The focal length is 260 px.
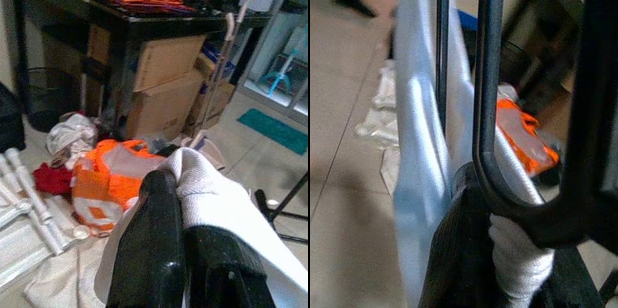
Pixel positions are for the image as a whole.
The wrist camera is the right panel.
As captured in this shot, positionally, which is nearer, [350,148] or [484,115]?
[484,115]

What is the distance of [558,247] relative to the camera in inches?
2.35

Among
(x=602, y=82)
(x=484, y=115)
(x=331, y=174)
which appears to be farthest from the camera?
(x=331, y=174)

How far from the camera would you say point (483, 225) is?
67mm

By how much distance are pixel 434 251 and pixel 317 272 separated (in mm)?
807

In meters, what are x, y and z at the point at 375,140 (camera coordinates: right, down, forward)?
(-0.344, -0.051, 1.013)

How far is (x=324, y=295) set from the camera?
68.6cm

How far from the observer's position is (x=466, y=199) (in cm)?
7.2

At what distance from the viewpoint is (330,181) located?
0.863m

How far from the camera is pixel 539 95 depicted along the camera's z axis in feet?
3.640

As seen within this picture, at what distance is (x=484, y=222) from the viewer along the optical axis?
6.7 centimetres

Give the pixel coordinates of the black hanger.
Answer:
[485,115]

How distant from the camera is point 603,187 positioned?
0.051 m

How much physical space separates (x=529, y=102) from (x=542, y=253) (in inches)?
45.30

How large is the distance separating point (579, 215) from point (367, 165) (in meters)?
0.966

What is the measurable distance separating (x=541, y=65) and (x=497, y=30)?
1100mm

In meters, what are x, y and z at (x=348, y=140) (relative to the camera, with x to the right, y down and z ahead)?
(-0.433, -0.049, 0.978)

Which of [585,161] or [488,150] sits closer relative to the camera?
[585,161]
